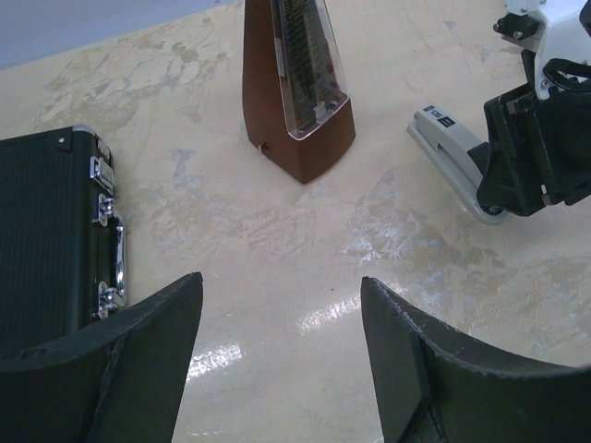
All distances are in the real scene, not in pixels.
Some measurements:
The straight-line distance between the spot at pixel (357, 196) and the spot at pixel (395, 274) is 9.6 cm.
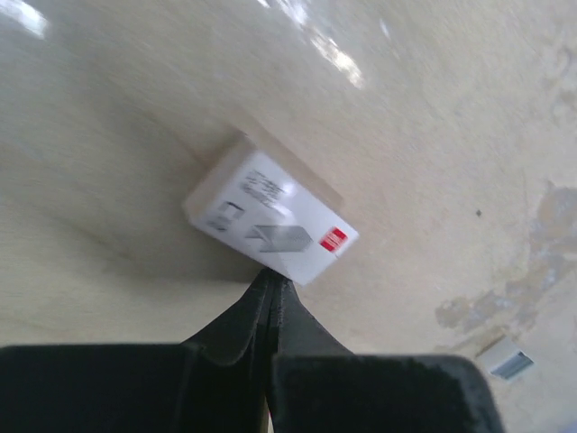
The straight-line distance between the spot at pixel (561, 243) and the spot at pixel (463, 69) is 15.4 cm.
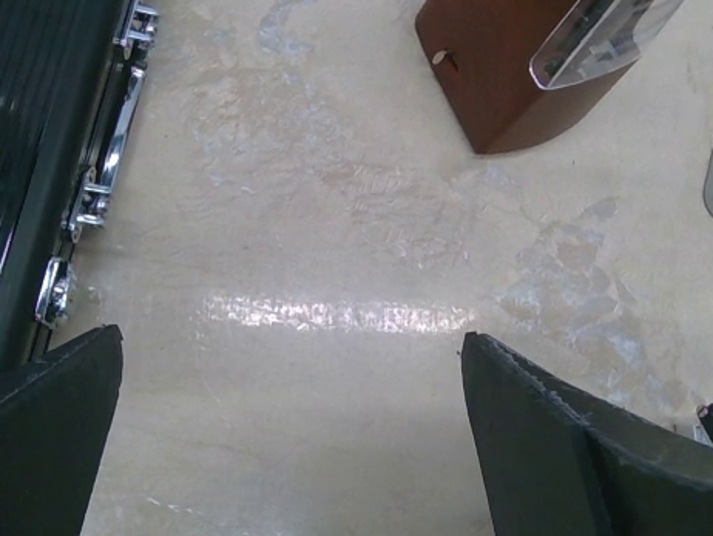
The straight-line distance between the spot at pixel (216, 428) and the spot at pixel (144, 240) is 10.3 cm.
